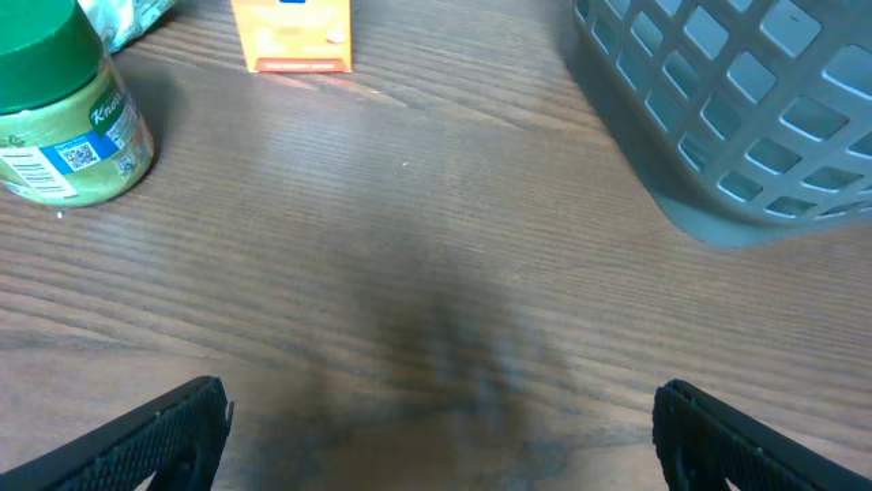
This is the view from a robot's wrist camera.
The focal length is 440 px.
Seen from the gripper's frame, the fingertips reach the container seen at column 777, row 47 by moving 12.1 cm right, 6.7 cm up and 10.1 cm forward.
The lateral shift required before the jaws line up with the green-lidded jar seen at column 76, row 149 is 15.9 cm left.
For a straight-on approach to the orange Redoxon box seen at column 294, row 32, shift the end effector 8.9 cm left and 7.1 cm up.
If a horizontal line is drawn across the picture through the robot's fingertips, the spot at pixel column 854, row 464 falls below it.
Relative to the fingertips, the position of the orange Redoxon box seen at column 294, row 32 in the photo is higher.
